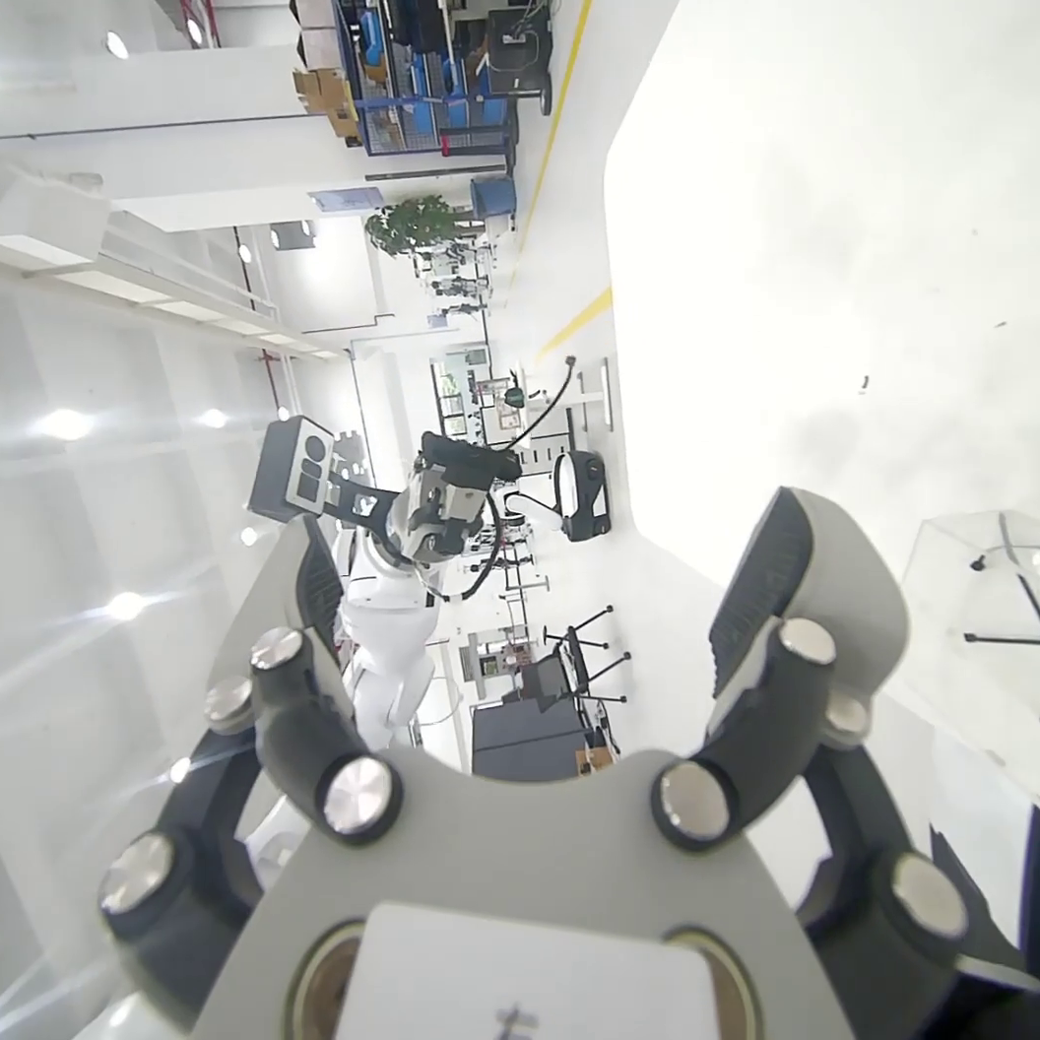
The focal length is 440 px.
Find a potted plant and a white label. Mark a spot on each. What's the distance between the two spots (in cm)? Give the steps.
Potted plant: pixel (411, 226), depth ≈ 489.4 cm
White label: pixel (433, 973), depth ≈ 4.3 cm
Offset across the image ≈ 324.6 cm
Depth offset = 489.4 - 4.3 = 485.1 cm
Distance = √(offset across the image² + depth offset²) = √(324.6² + 485.1²) = 583.7 cm
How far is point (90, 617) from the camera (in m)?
4.10
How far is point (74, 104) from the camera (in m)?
3.73
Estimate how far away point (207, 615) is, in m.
5.24
